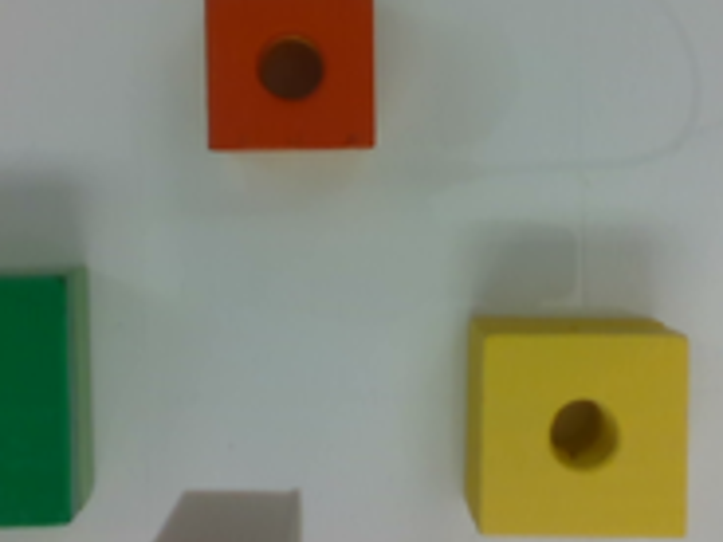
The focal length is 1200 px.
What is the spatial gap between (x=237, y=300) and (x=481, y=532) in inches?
3.38

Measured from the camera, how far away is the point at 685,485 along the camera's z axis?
0.296 m

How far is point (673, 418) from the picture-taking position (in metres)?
0.294

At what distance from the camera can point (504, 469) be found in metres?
0.294

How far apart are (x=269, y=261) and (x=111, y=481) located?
0.071 meters

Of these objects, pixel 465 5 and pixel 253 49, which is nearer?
pixel 253 49

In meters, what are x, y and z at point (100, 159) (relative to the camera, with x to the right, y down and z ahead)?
(-0.068, -0.029, 0.314)

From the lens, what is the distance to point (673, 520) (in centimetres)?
29.7

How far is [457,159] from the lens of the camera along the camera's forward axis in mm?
317

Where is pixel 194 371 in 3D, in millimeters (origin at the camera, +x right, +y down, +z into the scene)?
(-44, 26, 319)

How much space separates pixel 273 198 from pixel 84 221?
4.9 cm

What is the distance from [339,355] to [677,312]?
3.58 inches

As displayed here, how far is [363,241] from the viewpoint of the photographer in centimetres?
31.8

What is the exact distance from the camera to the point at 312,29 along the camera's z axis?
0.929 feet

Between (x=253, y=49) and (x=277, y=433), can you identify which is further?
(x=277, y=433)

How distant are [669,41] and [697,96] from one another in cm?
1.6

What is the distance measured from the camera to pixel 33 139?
31.2cm

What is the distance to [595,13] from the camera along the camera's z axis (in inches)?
12.41

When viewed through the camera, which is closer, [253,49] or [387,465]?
[253,49]

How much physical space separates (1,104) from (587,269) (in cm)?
15.9

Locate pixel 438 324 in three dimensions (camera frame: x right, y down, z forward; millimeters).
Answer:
(20, 14, 321)
